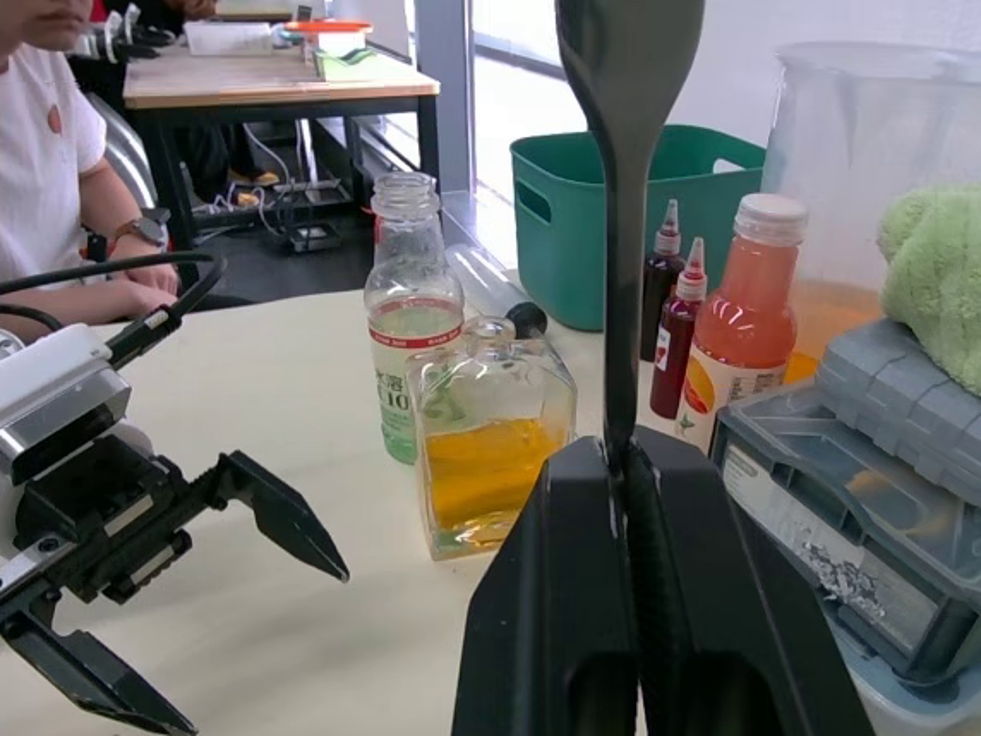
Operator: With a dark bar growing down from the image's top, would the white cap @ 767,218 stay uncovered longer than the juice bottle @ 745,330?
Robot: no
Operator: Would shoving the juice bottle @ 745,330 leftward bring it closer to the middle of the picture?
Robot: yes
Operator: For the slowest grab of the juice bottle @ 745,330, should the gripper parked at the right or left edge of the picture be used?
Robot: left
